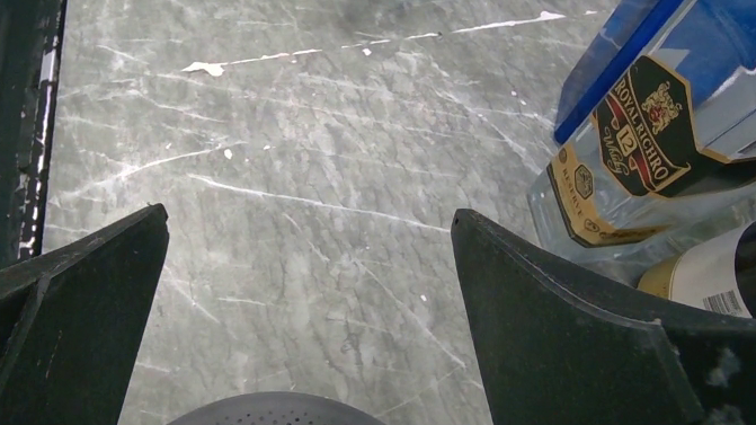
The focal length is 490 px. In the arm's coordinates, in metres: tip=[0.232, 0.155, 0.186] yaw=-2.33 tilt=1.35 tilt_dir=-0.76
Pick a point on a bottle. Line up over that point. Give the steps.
Bottle: pixel (729, 277)
Going straight down, the gripper lands at: (320, 320)
Gap right in the image: about 0.190 m
Gap up in the image: about 0.002 m
Image right, in the arm's axes = (cos(yaw), sin(yaw)) = (cos(-2.33), sin(-2.33)) = (-0.688, -0.725)
Image up, in the arm's axes = (-sin(yaw), cos(yaw)) = (0.725, -0.688)
Move = gap right * image right + gap up * image up = 0.190 * (-0.688, -0.725) + 0.002 * (0.725, -0.688) = (-0.129, -0.139) m
Target = tip + move = (0.232, 0.155) + (-0.129, -0.139) = (0.103, 0.016) m
Length of the move = sqrt((-0.129)^2 + (-0.139)^2) = 0.190 m
Lined up already (within 0.02 m)? 0.190 >= 0.02, so no
